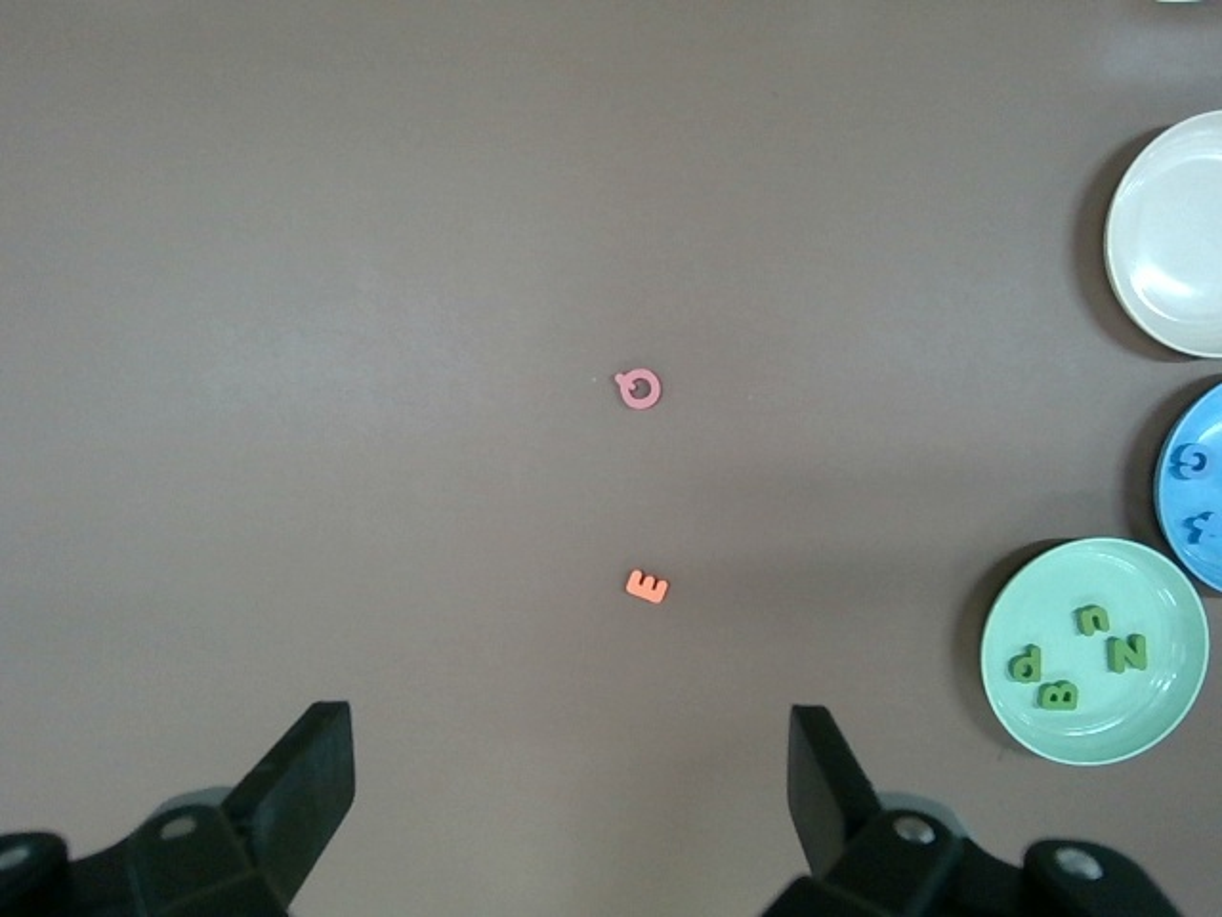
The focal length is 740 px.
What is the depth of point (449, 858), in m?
0.648
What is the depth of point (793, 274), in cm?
61.8
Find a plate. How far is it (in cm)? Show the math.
Location: (1127, 707)
Edges: (1095, 539), (1095, 765)
Size in pixels = 765 - 539 = 226 px
Physical size: about 19.9 cm
Depth = focal length * physical size / size in pixels = 740 * 19.9 / 226 = 65.2 cm
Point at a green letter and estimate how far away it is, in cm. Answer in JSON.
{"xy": [1024, 667], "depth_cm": 64.1}
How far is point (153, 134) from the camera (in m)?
0.591
